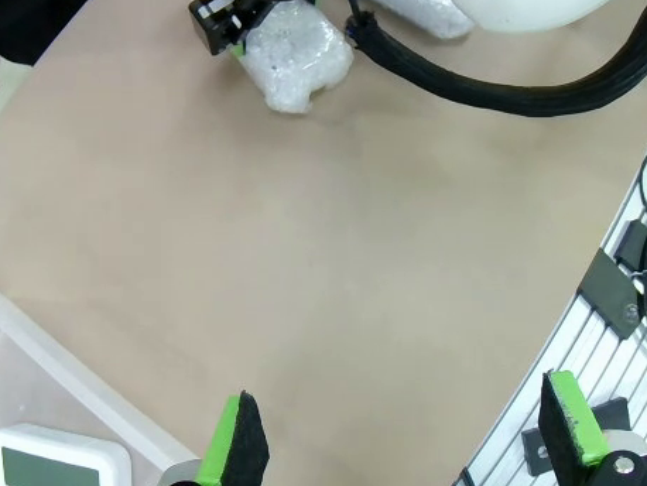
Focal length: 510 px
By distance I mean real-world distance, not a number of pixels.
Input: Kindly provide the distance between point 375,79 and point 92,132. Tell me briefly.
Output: Roughly 28.4 centimeters in a straight line.
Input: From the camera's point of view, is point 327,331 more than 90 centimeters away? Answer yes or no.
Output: no
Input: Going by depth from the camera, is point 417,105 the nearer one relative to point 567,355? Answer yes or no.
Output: yes
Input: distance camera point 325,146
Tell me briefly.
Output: Somewhere near 46.5 centimeters.
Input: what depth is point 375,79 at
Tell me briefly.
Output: Maybe 47.3 centimeters.
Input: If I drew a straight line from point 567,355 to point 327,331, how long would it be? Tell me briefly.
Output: I get 33.7 centimeters.
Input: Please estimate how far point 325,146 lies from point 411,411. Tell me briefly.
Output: My estimate is 25.3 centimeters.
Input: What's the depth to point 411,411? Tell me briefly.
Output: 43.5 centimeters or so.
